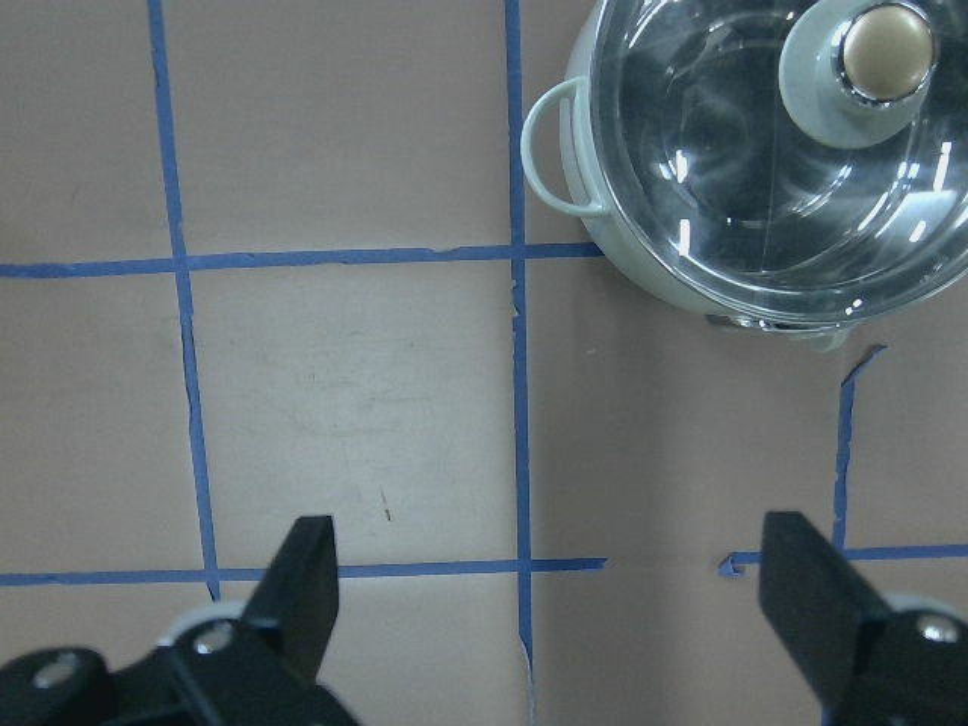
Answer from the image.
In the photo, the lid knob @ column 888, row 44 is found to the right of the gripper.
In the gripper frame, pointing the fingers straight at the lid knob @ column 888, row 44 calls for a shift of 5.8 in right and 5.5 in up.
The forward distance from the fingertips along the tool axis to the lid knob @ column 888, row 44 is 6.6 in.
